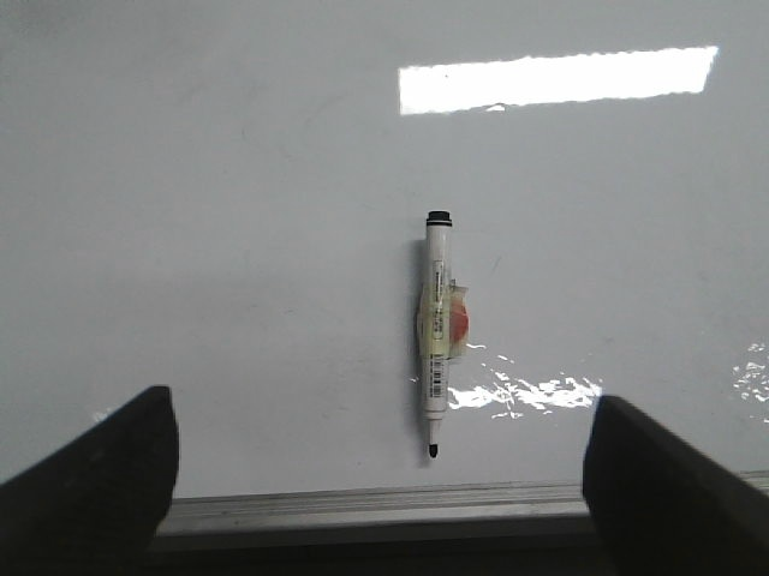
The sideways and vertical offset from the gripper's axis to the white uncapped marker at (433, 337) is 3.0 centimetres right and 8.2 centimetres down.
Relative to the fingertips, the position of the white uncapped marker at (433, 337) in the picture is higher.
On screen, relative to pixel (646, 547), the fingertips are higher.
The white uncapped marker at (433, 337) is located 21.4 centimetres from the end effector's fingertips.
